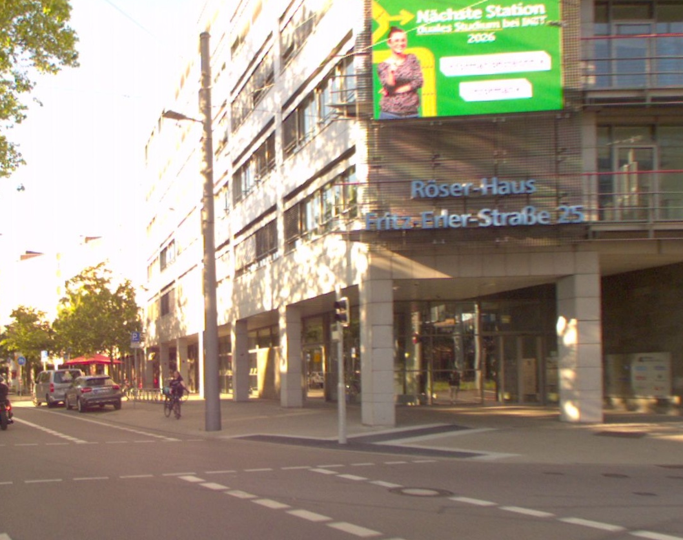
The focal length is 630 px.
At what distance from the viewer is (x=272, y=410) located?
18.8 meters

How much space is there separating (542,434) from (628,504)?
746cm

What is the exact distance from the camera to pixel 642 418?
56.0 ft

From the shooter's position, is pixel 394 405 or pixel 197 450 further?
pixel 394 405

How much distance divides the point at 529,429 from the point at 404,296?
10.5 m

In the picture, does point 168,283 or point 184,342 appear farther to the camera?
point 168,283

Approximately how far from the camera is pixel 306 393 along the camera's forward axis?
26025 mm

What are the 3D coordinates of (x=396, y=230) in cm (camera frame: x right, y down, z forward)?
(116, -89, 1678)

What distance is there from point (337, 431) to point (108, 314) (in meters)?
29.0

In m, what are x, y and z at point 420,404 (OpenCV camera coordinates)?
(2.28, 4.12, 20.48)

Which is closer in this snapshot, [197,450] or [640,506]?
[640,506]

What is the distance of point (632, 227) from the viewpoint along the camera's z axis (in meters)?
19.6

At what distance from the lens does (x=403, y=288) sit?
73.8ft

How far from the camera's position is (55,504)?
550 centimetres

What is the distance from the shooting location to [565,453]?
1179 cm

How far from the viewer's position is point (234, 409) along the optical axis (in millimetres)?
19606

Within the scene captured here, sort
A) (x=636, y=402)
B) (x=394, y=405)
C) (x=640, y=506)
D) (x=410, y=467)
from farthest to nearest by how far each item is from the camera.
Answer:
(x=636, y=402) → (x=394, y=405) → (x=410, y=467) → (x=640, y=506)

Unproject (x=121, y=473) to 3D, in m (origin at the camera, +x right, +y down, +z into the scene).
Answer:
(-2.81, 2.56, 7.49)

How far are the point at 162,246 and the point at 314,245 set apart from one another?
1061 inches

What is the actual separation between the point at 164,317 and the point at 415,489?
37471mm

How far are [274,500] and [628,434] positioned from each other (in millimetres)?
10297

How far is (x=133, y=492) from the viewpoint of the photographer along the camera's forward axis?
242 inches

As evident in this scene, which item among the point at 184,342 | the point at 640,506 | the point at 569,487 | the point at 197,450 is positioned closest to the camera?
the point at 640,506
